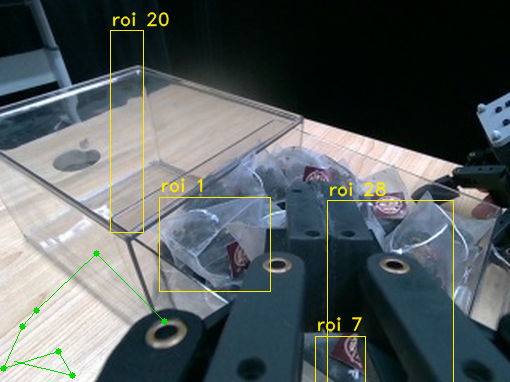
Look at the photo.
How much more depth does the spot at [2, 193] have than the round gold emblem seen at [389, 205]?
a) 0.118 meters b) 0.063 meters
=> b
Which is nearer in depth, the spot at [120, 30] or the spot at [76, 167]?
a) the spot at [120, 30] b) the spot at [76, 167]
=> b
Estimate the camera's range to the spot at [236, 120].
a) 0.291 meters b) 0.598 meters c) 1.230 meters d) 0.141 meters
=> a
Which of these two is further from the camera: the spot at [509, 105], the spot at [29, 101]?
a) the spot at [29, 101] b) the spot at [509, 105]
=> a
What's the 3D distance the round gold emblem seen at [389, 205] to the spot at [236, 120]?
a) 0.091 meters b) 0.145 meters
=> b
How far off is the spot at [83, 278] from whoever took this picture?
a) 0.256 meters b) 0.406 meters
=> a
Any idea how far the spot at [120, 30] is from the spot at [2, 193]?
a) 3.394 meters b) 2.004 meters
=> b
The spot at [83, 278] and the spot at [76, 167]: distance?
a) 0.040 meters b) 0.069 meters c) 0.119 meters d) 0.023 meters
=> c
